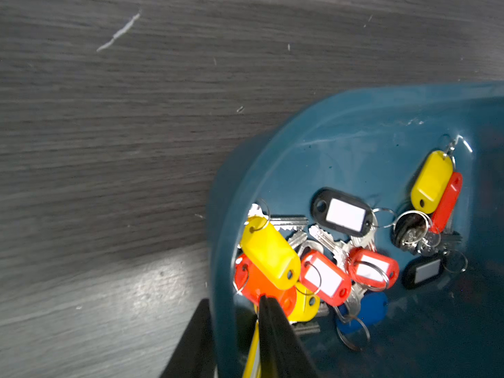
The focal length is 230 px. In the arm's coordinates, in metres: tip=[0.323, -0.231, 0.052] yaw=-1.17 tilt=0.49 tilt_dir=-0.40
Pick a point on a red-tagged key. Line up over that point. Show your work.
Red-tagged key: pixel (321, 274)
Where the gripper would land: (208, 272)
Error right in the picture ≈ 0.060 m
Error up in the picture ≈ -0.003 m
Picture right, in the arm's axes = (cos(yaw), sin(yaw)) = (cos(-1.17), sin(-1.17)) = (0.390, -0.921)
Picture up, in the arm's axes = (-sin(yaw), cos(yaw)) = (0.921, 0.390)
Move = error right · picture right + error up · picture up = 0.060 · (0.390, -0.921) + (-0.003) · (0.921, 0.390) = (0.021, -0.056) m
Goal = tip + move = (0.323, -0.231) + (0.021, -0.056) = (0.344, -0.287) m
Length of the move = √(0.021² + (-0.056)²) = 0.060 m
Lined up already (within 0.02 m)? 0.060 ≥ 0.02, so no
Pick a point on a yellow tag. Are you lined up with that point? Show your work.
Yellow tag: pixel (436, 173)
Where the gripper would land: (208, 272)
Error right in the picture ≈ 0.154 m
Error up in the picture ≈ 0.049 m
Picture right, in the arm's axes = (cos(yaw), sin(yaw)) = (cos(-1.17), sin(-1.17)) = (0.390, -0.921)
Picture up, in the arm's axes = (-sin(yaw), cos(yaw)) = (0.921, 0.390)
Move = error right · picture right + error up · picture up = 0.154 · (0.390, -0.921) + 0.049 · (0.921, 0.390) = (0.105, -0.123) m
Goal = tip + move = (0.323, -0.231) + (0.105, -0.123) = (0.428, -0.354) m
Length of the move = √(0.105² + (-0.123)²) = 0.162 m
Lined up (within 0.02 m)? 0.162 ≥ 0.02, so no
